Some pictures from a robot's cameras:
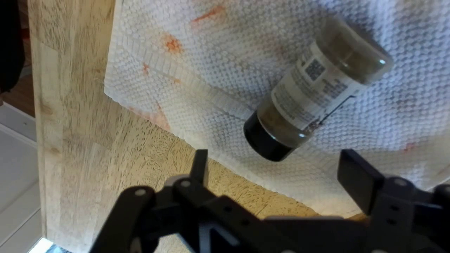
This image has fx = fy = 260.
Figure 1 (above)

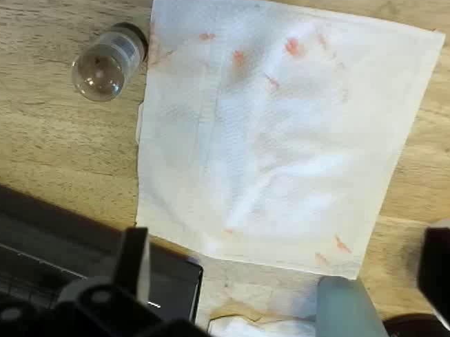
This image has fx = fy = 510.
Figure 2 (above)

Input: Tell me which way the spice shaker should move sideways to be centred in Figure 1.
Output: left
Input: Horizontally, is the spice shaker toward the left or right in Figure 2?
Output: left
